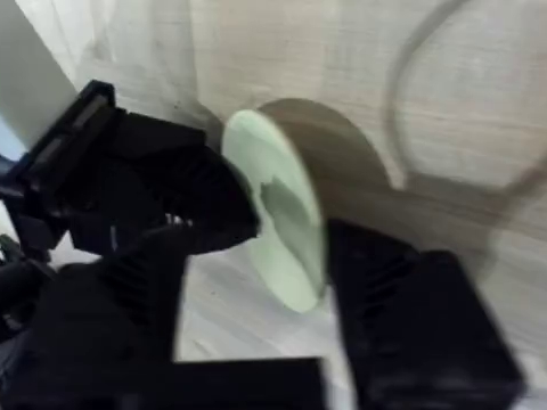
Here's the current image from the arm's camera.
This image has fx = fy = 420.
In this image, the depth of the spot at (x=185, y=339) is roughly 396 millimetres.
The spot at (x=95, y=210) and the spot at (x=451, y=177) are 171 millimetres apart.
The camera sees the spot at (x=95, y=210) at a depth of 206 millimetres.
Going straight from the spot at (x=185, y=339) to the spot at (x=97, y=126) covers 242 millimetres.
